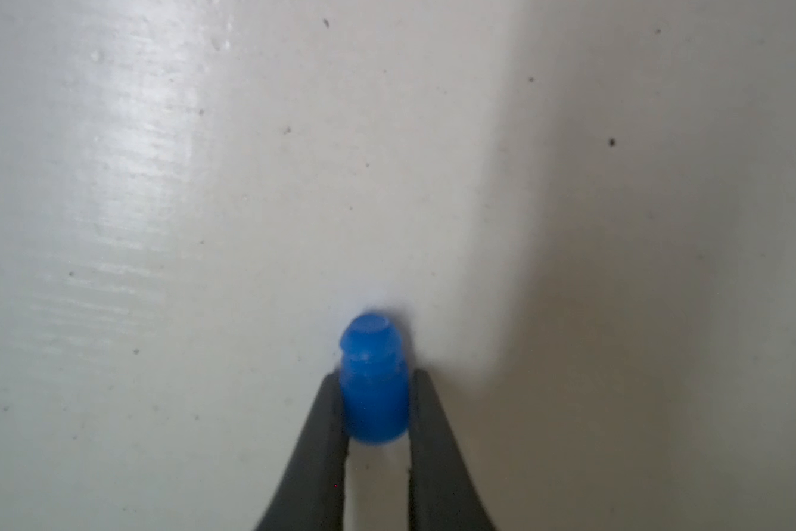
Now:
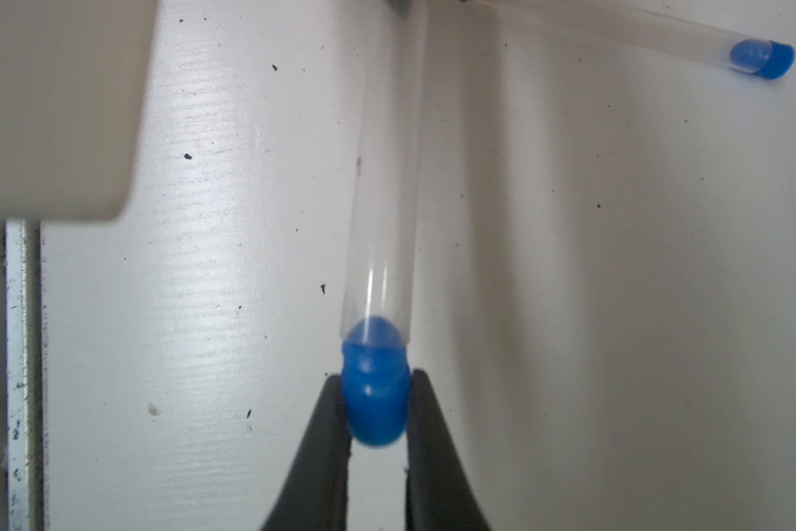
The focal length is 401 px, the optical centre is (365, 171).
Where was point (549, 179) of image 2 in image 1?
[527, 54]
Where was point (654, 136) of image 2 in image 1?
[783, 34]
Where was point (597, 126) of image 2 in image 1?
out of view
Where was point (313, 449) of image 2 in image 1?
on the gripper
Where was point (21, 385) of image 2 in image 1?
out of view
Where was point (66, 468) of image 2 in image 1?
out of view
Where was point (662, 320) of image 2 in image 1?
[623, 375]
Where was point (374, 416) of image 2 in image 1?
moved
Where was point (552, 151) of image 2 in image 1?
out of view
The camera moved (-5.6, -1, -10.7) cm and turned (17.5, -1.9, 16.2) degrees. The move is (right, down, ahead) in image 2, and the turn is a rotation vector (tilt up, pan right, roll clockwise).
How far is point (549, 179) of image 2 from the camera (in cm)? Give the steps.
In image 1: (527, 54)
Lens distortion: small, but non-square pixels can throw off triangulation
Depth by eye ≈ 19.9 cm
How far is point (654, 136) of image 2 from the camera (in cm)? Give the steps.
In image 1: (783, 34)
Lens distortion: small, but non-square pixels can throw off triangulation
Depth by eye ≈ 20.2 cm
